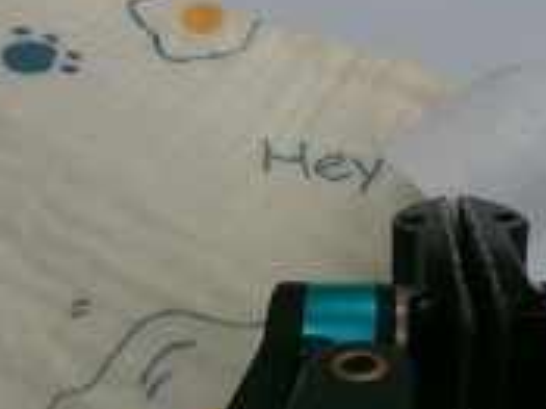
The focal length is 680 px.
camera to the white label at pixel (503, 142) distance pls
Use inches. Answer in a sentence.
The white label at pixel (503, 142) sits 5.4 in from the camera.

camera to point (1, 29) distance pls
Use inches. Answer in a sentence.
Point (1, 29) sits 8.4 in from the camera.

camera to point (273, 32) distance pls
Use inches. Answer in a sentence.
Point (273, 32) sits 8.0 in from the camera.

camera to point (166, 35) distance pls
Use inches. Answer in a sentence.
Point (166, 35) sits 8.1 in from the camera.

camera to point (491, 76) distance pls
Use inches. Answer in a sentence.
Point (491, 76) sits 5.9 in from the camera.

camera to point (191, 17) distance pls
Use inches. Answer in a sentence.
Point (191, 17) sits 8.3 in from the camera.

